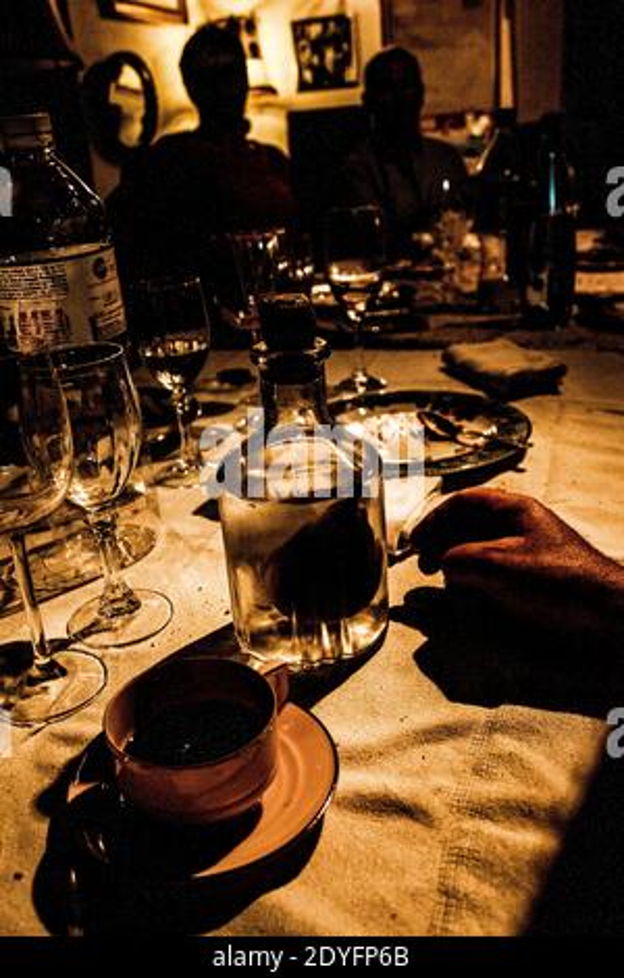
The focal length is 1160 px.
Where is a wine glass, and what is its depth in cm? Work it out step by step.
Position in the image: (105, 485)
Edges: (92, 344), (121, 644)
Size in the image = sqrt((121 - 92)^2 + (644 - 344)^2) = 301 px
True size ≈ 18.8 cm
Depth = focal length * true size / size in the image = 1160 * 18.8 / 301 = 72.5 cm
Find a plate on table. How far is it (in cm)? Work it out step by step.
Position in the image: (206, 841)
Edges: (78, 841), (335, 783)
Size in the image = sqrt((335 - 78)^2 + (841 - 783)^2) = 263 px
True size ≈ 12.9 cm
Depth = focal length * true size / size in the image = 1160 * 12.9 / 263 = 56.9 cm
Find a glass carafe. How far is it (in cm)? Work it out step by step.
Position in the image: (302, 523)
Edges: (290, 352), (315, 664)
Size in the image = sqrt((315 - 290)^2 + (664 - 352)^2) = 313 px
True size ≈ 18.3 cm
Depth = focal length * true size / size in the image = 1160 * 18.3 / 313 = 67.8 cm
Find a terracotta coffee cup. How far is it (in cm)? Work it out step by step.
Position in the image: (196, 737)
Edges: (117, 779), (288, 687)
Size in the image = sqrt((288 - 117)^2 + (779 - 687)^2) = 194 px
True size ≈ 9.6 cm
Depth = focal length * true size / size in the image = 1160 * 9.6 / 194 = 57.4 cm
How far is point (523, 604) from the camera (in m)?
0.682
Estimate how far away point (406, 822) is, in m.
0.587
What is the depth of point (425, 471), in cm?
90.4
